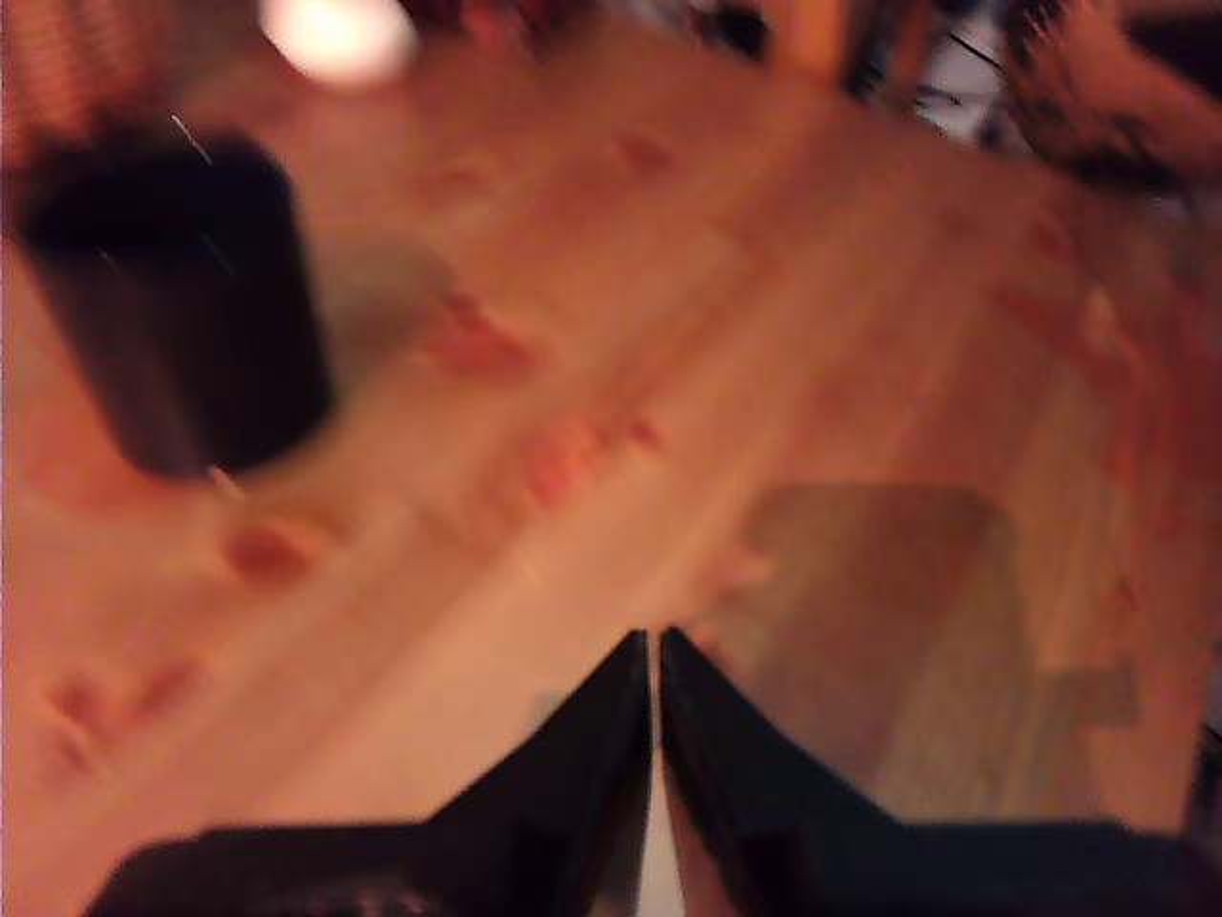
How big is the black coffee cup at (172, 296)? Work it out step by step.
Physical size ≈ 11.1 cm
Edge pixels: (142, 148), (207, 469)
Apparent size = √((207 - 142)² + (469 - 148)²) = 328 px
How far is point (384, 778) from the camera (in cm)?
25.1
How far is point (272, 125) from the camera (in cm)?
48.4
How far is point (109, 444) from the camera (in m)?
0.323
